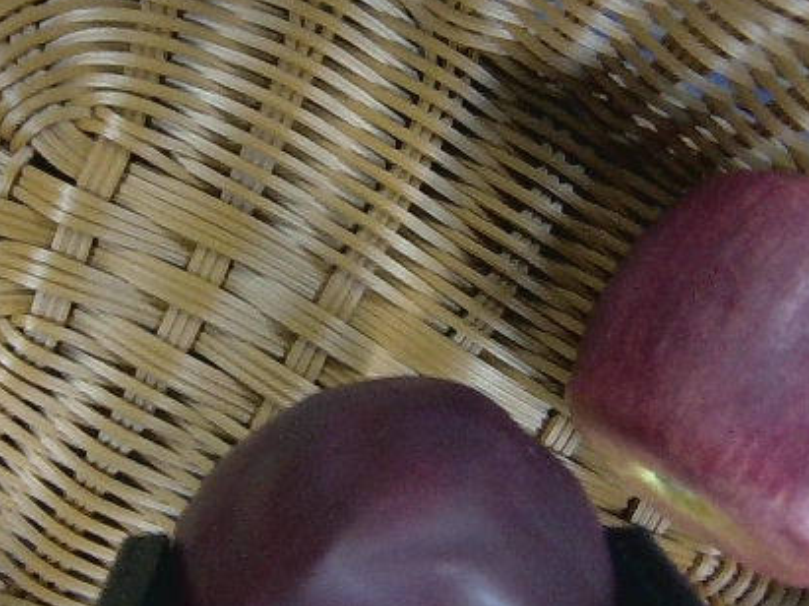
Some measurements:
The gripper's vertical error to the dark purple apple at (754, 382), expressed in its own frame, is 1.2 in up.
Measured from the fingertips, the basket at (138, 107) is 4.4 in away.
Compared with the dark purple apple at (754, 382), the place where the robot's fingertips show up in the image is lower.
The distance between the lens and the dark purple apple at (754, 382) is 6.7 in.
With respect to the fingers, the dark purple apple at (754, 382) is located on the right.
